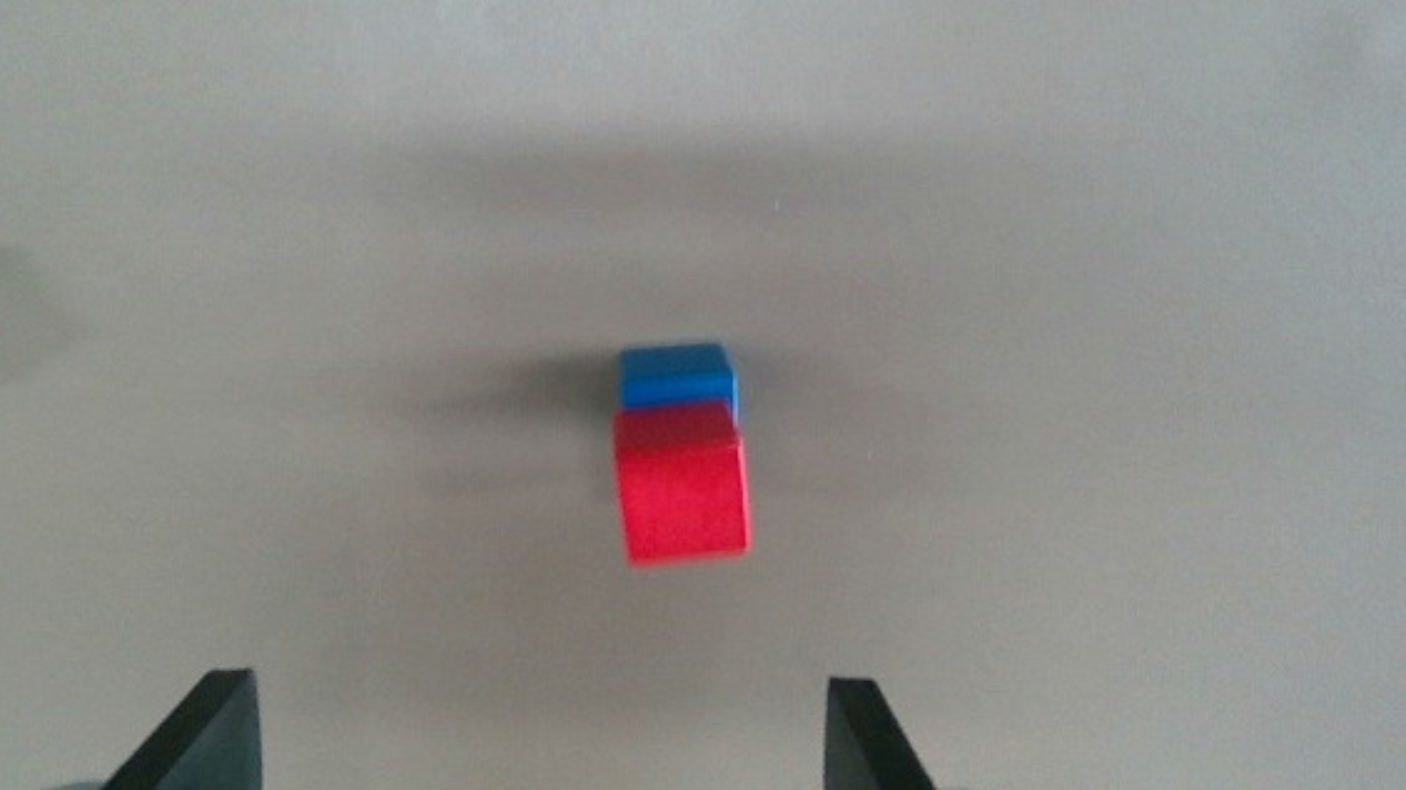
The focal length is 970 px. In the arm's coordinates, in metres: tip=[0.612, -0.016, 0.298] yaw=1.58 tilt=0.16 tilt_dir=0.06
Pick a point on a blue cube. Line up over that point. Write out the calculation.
Blue cube: pixel (661, 377)
Spot straight below the gripper: (579, 301)
Error right in the image ≈ 0.036 m
Error up in the image ≈ -0.024 m
Image right, in the arm's axes = (cos(yaw), sin(yaw)) = (cos(1.58), sin(1.58)) = (-0.009, 1.000)
Image up, in the arm's axes = (-sin(yaw), cos(yaw)) = (-1.000, -0.009)
Move = error right × image right + error up × image up = 0.036 × (-0.009, 1.000) + (-0.024) × (-1.000, -0.009) = (0.024, 0.036) m
New position = tip + move = (0.612, -0.016) + (0.024, 0.036) = (0.636, 0.020) m
Length of the move = √(0.024² + 0.036²) = 0.043 m
Lined up before moving (within 0.02 m)? 0.043 ≥ 0.02, so no
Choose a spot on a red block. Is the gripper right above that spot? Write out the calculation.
Red block: pixel (676, 454)
Spot straight below the gripper: (579, 301)
Error right in the image ≈ 0.038 m
Error up in the image ≈ -0.038 m
Image right, in the arm's axes = (cos(yaw), sin(yaw)) = (cos(1.58), sin(1.58)) = (-0.009, 1.000)
Image up, in the arm's axes = (-sin(yaw), cos(yaw)) = (-1.000, -0.009)
Move = error right × image right + error up × image up = 0.038 × (-0.009, 1.000) + (-0.038) × (-1.000, -0.009) = (0.038, 0.038) m
New position = tip + move = (0.612, -0.016) + (0.038, 0.038) = (0.650, 0.022) m
Length of the move = √(0.038² + 0.038²) = 0.054 m
Lined up (within 0.02 m)? 0.054 ≥ 0.02, so no
